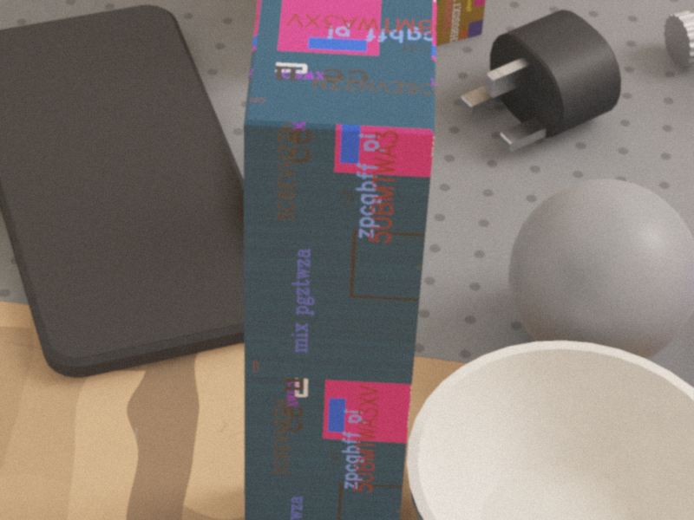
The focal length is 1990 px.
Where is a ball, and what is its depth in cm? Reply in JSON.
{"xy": [604, 269], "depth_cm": 56.6}
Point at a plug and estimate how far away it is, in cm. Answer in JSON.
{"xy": [548, 78], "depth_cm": 65.7}
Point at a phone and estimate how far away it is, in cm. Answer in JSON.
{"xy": [118, 192], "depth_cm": 64.0}
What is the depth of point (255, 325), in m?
0.45
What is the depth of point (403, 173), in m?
0.42
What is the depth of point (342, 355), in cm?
45.8
